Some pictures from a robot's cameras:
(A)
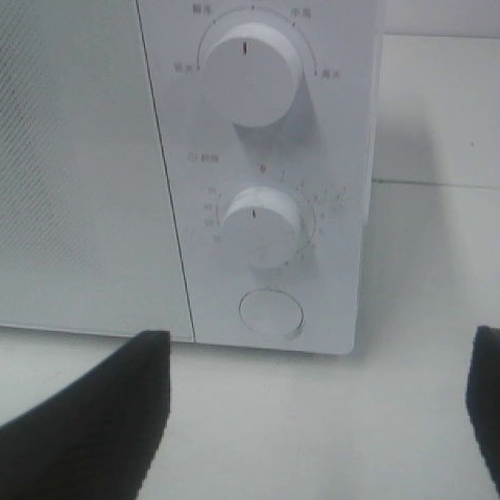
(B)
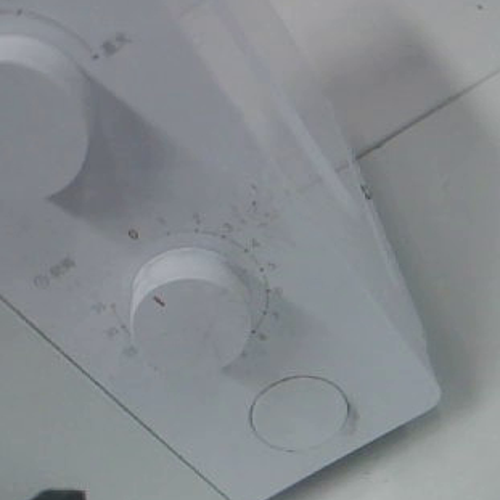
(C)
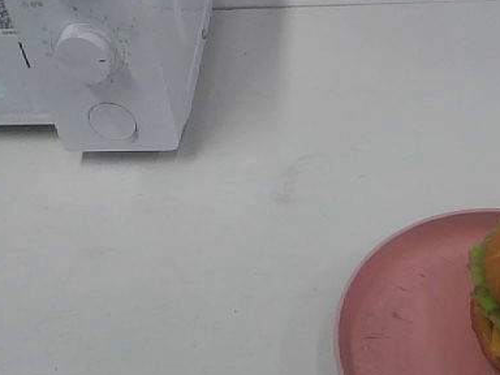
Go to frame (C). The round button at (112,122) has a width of 3.6 centimeters.
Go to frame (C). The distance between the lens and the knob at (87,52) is 43.4 centimeters.
